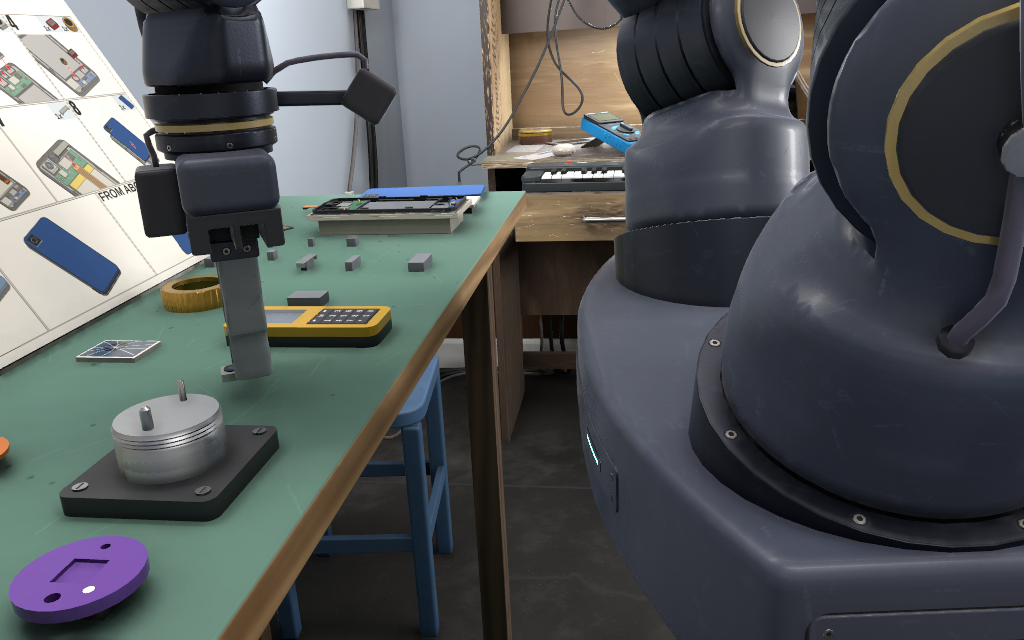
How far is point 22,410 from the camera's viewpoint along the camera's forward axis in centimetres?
49.5

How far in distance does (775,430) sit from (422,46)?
233.4 centimetres

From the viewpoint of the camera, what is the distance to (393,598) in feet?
5.307

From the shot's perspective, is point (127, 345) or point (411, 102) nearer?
point (127, 345)

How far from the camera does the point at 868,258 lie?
0.871 ft

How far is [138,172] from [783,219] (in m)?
0.325

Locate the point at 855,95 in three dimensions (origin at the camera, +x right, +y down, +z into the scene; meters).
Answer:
(0.095, -0.062, 0.229)

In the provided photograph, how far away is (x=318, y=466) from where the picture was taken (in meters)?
0.411

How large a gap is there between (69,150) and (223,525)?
504mm

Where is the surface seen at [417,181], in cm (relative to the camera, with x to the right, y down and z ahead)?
(-29.4, -43.1, 258.8)

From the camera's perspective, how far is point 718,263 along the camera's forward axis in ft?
1.838

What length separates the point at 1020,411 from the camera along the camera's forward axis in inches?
10.31

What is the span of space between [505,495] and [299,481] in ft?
5.272

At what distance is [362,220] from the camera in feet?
3.000

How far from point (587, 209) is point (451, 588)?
31.34 inches

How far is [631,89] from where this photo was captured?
0.647 m

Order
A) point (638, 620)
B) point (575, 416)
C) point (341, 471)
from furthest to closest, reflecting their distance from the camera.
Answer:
point (575, 416)
point (638, 620)
point (341, 471)

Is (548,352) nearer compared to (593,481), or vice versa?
(593,481)

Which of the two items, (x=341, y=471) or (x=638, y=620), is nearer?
(x=341, y=471)

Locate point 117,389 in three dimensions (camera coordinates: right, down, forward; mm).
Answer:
(-247, 43, 520)

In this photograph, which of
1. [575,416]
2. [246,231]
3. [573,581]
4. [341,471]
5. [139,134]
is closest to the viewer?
[341,471]

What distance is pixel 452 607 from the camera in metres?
1.584

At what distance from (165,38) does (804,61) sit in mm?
2005
